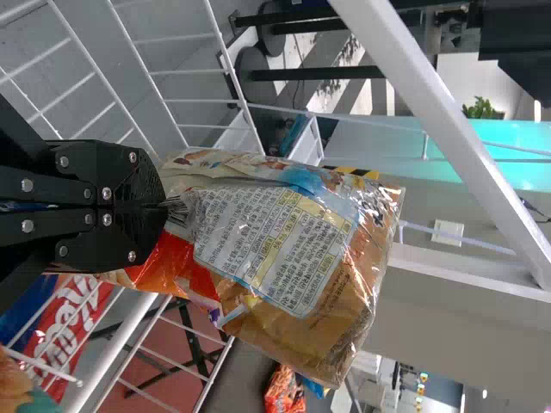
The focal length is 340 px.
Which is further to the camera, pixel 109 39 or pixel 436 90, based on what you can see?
pixel 109 39

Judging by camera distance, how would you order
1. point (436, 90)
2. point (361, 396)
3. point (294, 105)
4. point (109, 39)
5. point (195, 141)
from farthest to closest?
point (361, 396) > point (294, 105) > point (195, 141) > point (109, 39) > point (436, 90)

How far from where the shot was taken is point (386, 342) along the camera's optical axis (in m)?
1.700

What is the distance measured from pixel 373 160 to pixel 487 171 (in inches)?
71.71

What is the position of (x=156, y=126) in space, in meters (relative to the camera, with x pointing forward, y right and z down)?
(1.472, -0.535, -0.339)

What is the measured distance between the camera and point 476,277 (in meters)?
0.251

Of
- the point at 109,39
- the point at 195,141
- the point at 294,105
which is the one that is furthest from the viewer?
the point at 294,105

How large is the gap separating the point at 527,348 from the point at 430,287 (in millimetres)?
388

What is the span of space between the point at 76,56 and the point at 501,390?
89.24 inches

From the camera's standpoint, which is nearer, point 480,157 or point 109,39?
point 480,157

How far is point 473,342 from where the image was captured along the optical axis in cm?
136.5

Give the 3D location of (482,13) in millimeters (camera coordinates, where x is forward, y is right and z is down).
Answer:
(1324, 800, -756)

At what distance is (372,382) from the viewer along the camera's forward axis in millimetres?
6635

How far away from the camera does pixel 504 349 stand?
51.74 inches

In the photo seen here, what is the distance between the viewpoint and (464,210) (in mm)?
1550

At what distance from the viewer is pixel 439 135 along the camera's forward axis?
175 millimetres

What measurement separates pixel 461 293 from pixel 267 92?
1.546 metres

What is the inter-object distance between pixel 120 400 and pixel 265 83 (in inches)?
72.10

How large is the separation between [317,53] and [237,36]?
3.827 feet

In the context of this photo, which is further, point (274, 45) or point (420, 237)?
point (274, 45)

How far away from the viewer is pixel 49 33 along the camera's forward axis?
1.045 m

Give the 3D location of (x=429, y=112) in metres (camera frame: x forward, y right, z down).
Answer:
(0.169, 0.075, -0.046)

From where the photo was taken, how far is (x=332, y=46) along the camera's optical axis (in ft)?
10.222
